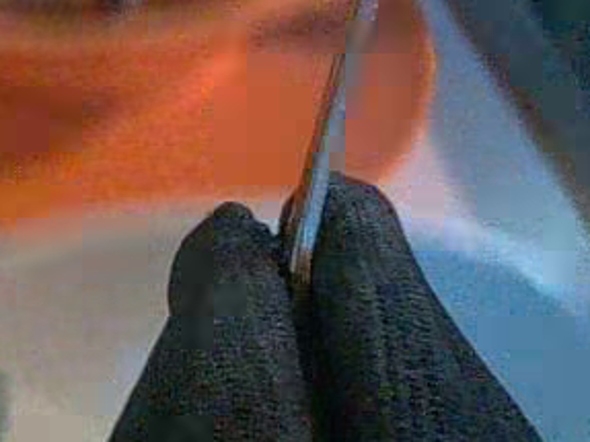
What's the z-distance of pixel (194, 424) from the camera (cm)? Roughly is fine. The camera is 6 cm from pixel (194, 424).
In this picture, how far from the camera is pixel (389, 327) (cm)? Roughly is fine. It's roughly 7 cm from the lens.
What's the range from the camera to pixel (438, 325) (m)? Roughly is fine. 0.07 m.
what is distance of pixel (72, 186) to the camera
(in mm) It's about 235 mm away.
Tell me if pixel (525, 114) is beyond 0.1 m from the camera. yes
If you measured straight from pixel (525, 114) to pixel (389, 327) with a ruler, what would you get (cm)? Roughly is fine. ~23 cm
